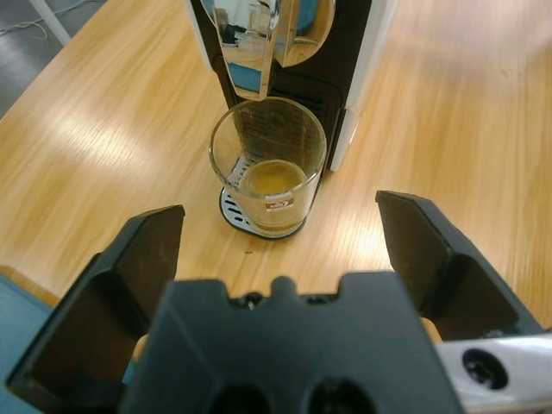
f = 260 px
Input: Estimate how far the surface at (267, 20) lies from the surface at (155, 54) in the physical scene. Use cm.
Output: 32 cm
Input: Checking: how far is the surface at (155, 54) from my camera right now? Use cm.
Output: 34 cm
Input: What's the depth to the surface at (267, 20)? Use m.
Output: 0.10 m
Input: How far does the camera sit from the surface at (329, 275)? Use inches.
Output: 9 in
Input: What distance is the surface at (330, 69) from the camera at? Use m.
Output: 0.14 m
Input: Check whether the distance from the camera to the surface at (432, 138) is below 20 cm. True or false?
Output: False
